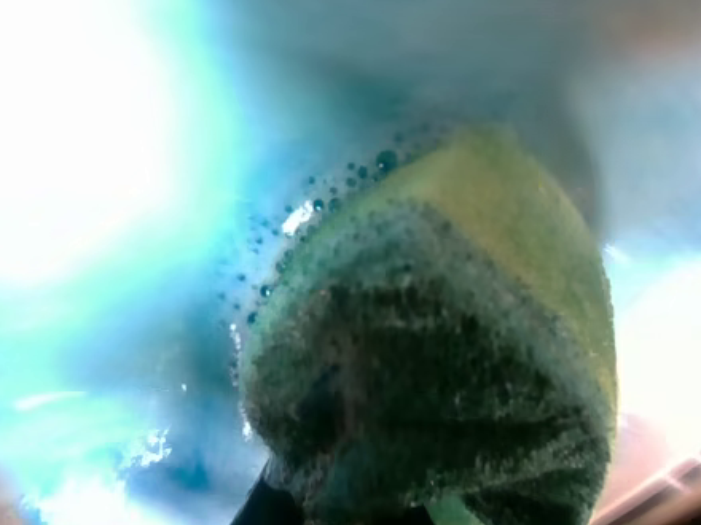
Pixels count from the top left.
3D distance between the spot at 407,516 and the spot at 263,256: 5 cm.
range to the spot at 435,274: 7 cm.
the spot at 395,296 observed depth: 7 cm.
the spot at 263,256 camera depth: 9 cm.
the spot at 292,334 camera depth: 8 cm.
3D distance between the spot at 292,334 and the spot at 435,274: 2 cm.
the spot at 322,419 / the spot at 477,368 distance: 2 cm.
